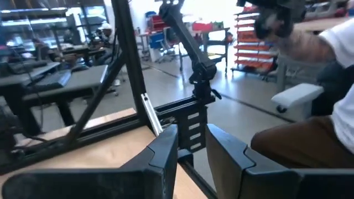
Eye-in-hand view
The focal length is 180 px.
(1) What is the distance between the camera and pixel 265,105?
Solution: about 2.45 meters
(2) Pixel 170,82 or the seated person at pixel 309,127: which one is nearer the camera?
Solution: the seated person at pixel 309,127
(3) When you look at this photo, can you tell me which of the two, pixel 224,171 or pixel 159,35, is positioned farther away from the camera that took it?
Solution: pixel 159,35
